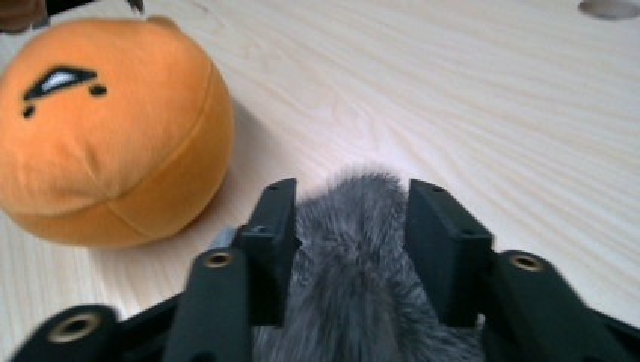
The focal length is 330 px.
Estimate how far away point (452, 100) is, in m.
0.242
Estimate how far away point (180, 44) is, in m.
0.167
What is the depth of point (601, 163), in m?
0.190
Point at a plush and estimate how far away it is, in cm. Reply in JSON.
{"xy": [116, 109], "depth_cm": 13.4}
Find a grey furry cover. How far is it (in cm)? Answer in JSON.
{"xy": [340, 231], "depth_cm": 14.2}
